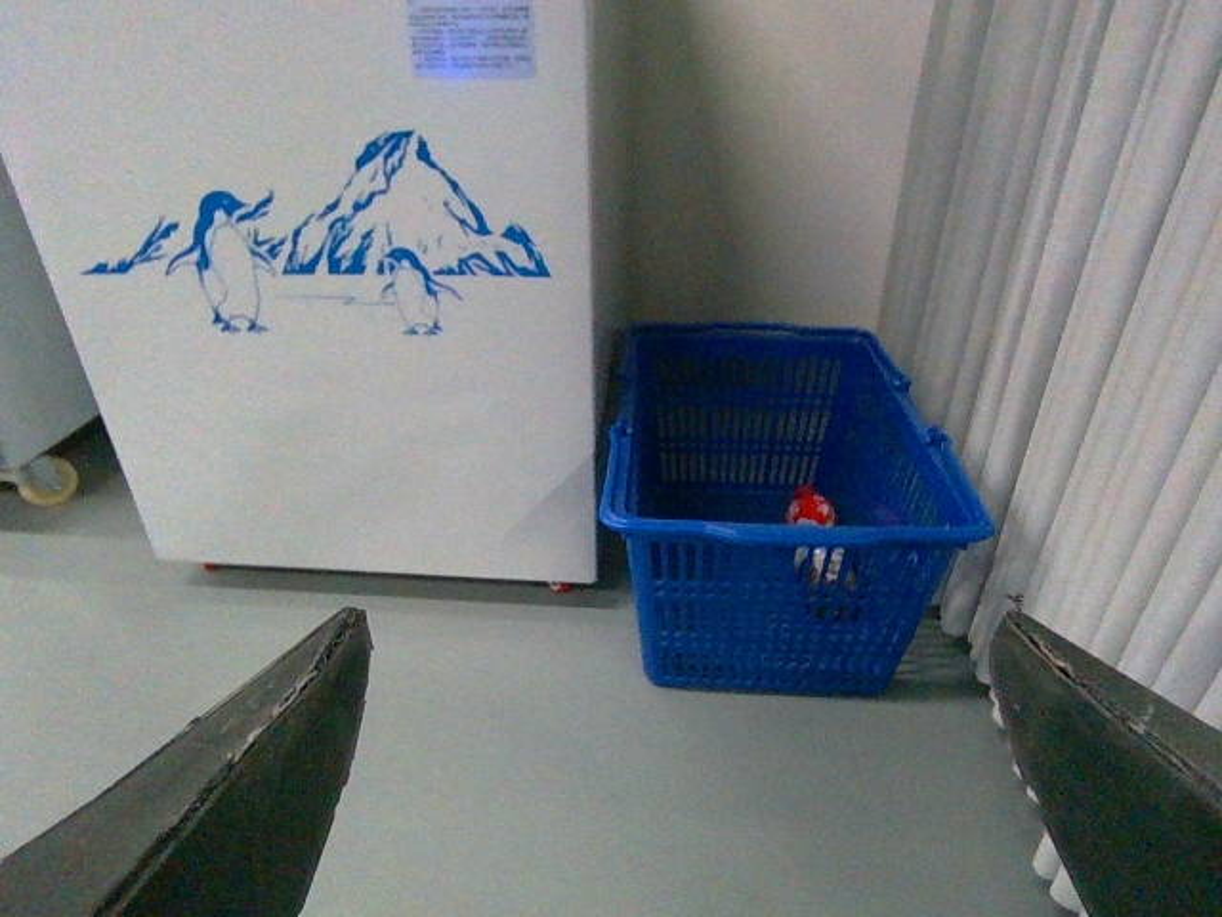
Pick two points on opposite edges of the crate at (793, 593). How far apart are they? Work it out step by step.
True size ≈ 33.1 cm
Edge pixels: (600, 500), (989, 519)
Apparent size = √((989 − 600)² + (519 − 500)²) = 389 px
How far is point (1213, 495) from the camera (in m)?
0.468
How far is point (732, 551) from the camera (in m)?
0.696
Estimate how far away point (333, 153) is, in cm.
64.1
